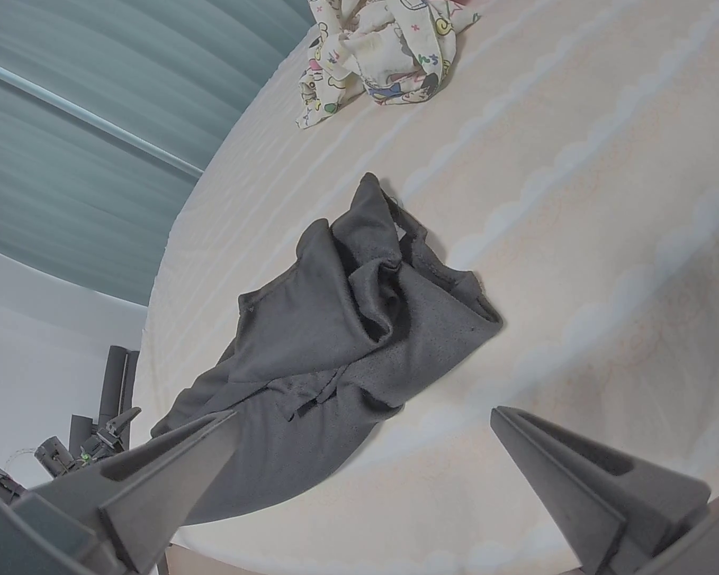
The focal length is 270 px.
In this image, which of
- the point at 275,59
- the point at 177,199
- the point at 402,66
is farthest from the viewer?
the point at 177,199

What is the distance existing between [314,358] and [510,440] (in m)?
0.122

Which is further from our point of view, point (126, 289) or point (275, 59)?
point (126, 289)

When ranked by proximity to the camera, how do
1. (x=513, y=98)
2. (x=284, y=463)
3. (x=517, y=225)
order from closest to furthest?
(x=517, y=225)
(x=513, y=98)
(x=284, y=463)

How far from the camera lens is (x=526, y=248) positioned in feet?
0.432

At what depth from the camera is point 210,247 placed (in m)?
0.556

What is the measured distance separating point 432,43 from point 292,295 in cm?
26.2

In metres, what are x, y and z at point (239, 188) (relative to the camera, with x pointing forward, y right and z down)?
(0.550, -0.263, -0.217)

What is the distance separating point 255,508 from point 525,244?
0.294 m

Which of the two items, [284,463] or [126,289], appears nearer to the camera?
[284,463]

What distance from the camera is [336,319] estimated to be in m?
0.163

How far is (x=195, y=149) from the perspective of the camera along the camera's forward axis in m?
1.374

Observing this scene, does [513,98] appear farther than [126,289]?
No

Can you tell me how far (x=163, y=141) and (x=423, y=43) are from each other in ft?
5.699

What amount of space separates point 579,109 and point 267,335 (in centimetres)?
29.0

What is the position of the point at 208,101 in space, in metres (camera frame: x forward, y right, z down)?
(1.192, -0.827, -1.011)

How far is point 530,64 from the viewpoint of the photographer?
154 millimetres

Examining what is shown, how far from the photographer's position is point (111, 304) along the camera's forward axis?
1.967 meters

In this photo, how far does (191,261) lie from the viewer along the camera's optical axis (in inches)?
25.94

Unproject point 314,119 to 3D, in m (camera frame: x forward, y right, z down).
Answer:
(0.361, -0.066, -0.246)

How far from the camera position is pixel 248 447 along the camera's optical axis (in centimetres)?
23.1

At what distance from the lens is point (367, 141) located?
26.5 cm

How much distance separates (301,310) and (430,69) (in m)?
0.232
